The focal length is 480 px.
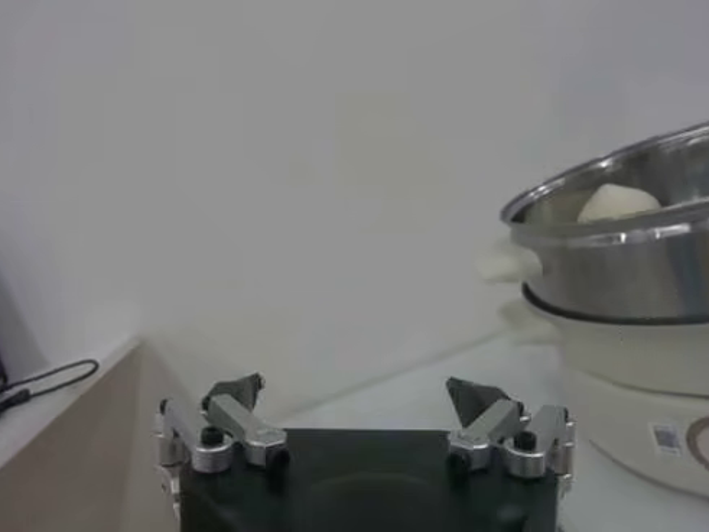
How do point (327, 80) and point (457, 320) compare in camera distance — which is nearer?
point (327, 80)

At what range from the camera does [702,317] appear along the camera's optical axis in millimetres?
296

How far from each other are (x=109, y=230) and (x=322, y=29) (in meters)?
0.403

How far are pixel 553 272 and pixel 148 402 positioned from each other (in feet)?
2.003

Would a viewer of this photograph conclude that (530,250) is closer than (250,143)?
Yes

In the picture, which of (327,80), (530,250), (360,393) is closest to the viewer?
(530,250)

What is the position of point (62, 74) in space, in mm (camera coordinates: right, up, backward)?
(-392, 256, -619)

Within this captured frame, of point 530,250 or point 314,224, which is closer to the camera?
point 530,250

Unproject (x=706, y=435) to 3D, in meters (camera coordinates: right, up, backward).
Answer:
(0.237, -0.114, -0.325)

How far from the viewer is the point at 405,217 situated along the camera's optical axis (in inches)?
26.31

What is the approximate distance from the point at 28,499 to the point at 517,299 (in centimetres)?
78.2

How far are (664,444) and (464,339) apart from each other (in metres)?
0.362

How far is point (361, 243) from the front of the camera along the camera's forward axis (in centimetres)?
67.3

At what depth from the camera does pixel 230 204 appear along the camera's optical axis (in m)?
0.657

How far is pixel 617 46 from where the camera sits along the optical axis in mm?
632

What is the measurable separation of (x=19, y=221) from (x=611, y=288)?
0.728 meters

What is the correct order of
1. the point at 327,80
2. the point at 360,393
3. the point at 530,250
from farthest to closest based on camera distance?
1. the point at 360,393
2. the point at 327,80
3. the point at 530,250

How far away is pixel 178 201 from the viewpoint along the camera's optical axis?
25.75 inches

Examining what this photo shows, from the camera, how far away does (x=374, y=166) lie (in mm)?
654

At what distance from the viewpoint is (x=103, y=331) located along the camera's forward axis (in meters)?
0.683

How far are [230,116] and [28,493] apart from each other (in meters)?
0.656

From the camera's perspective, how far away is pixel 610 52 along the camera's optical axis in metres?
0.633

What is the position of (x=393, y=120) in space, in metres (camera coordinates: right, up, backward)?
(0.052, 0.196, -0.644)
